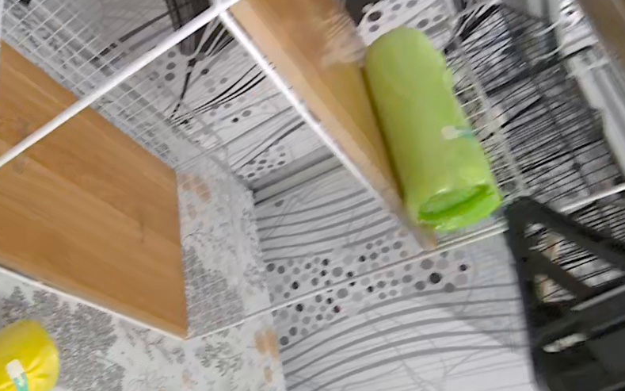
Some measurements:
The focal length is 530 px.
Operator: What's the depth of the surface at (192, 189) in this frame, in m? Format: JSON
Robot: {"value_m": 0.668}
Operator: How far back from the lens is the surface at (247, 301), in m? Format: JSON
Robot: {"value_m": 0.702}
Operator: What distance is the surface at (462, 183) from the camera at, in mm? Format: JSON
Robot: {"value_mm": 374}
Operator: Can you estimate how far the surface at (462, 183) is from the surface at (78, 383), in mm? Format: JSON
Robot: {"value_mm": 299}
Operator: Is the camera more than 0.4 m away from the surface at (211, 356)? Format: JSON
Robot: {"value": true}
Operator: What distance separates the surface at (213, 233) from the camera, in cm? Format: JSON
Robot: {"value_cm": 68.0}
